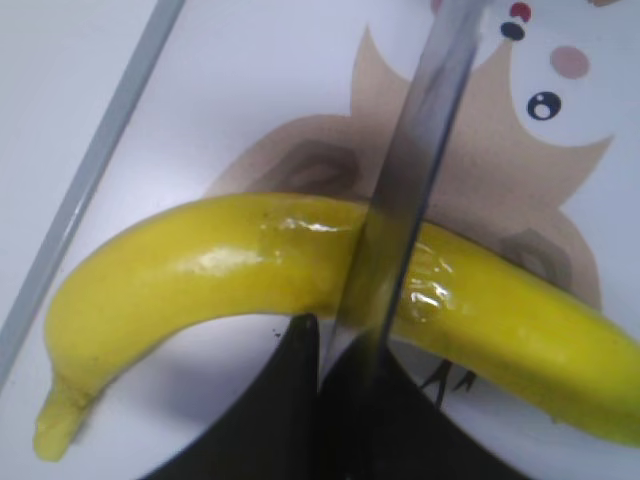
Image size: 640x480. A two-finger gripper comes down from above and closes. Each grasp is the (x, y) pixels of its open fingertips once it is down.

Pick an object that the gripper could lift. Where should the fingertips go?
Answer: [[135, 191], [224, 352]]

